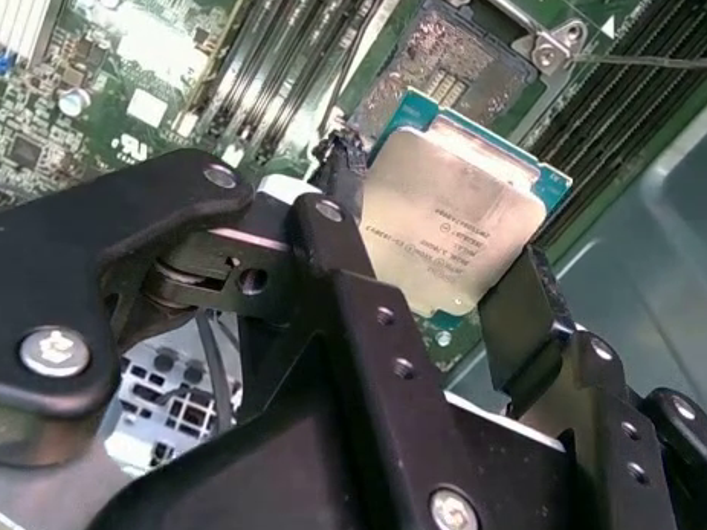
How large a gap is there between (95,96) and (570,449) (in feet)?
0.738

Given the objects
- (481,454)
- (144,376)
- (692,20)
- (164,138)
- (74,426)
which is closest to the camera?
(74,426)

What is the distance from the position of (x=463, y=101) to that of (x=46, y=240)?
7.41 inches

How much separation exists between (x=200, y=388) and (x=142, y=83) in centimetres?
16.5

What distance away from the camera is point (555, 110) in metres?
0.238

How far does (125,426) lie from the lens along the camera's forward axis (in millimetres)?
236

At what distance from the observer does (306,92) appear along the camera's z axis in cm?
23.7

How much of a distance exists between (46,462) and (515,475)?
0.059m

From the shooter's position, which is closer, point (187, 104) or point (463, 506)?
point (463, 506)

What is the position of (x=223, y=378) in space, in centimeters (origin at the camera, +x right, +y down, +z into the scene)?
(-5.5, 4.8, 26.0)

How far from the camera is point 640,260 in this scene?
230 millimetres

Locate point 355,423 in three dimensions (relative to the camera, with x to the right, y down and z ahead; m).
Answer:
(0.000, 0.019, 0.074)

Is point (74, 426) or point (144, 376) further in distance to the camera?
point (144, 376)

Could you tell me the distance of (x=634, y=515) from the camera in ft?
0.251

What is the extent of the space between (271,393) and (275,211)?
0.121 ft

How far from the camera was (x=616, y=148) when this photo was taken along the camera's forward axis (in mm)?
244

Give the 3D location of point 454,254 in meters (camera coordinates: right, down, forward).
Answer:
(0.025, -0.003, 0.151)

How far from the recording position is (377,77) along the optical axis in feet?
0.763

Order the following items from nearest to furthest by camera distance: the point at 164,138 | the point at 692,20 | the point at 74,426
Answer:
the point at 74,426 < the point at 692,20 < the point at 164,138

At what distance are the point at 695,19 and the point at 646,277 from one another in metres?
0.097

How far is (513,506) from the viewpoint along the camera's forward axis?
3.07 inches

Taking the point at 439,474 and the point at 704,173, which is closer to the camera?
the point at 439,474

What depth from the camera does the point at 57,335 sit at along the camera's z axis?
6.7 centimetres
